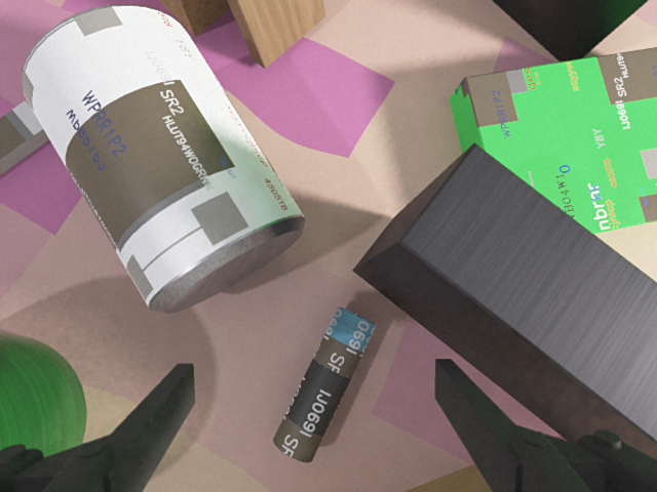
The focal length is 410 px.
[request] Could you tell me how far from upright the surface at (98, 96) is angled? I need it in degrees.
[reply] 79°
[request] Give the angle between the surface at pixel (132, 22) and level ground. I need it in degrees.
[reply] 29°
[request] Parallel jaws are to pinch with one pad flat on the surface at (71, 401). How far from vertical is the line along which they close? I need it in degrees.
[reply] 81°
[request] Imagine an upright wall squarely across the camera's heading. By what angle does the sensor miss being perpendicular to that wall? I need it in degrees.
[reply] 9°
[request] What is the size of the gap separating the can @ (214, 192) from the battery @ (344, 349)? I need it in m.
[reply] 0.038 meters
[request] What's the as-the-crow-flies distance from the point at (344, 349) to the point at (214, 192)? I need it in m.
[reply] 0.094 meters
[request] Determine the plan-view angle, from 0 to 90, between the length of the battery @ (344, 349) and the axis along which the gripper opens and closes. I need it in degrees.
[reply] 63°
